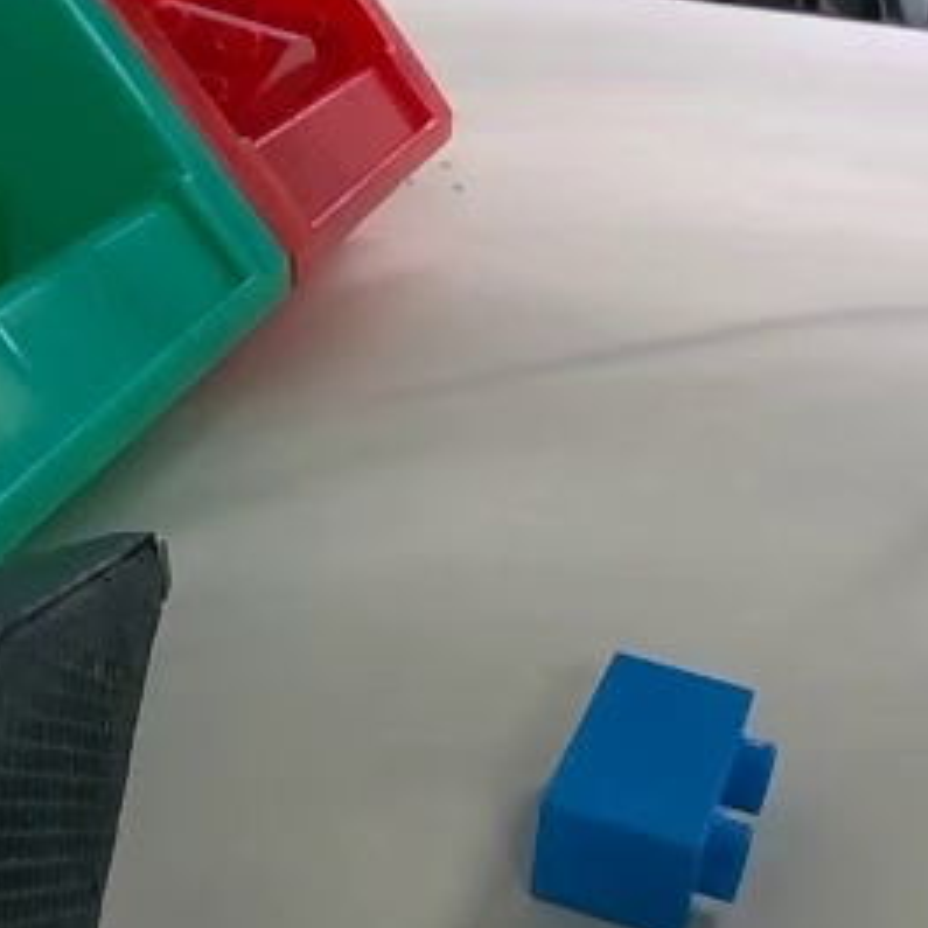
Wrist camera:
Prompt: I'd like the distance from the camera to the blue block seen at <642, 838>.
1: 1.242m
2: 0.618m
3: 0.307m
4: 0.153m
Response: 4

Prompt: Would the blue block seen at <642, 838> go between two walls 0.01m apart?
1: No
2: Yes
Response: 1

